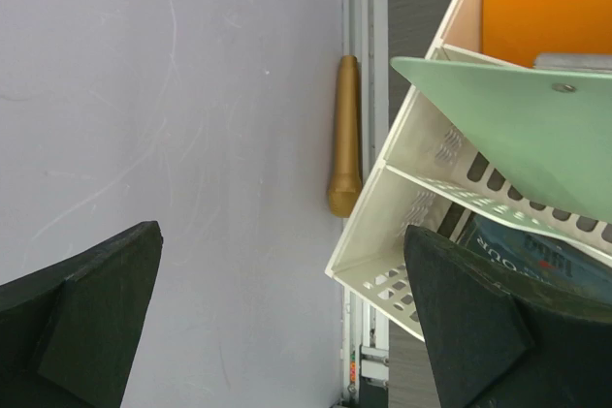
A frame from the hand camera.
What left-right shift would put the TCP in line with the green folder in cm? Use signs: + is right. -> 15.1
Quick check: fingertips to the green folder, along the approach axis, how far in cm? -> 6.5
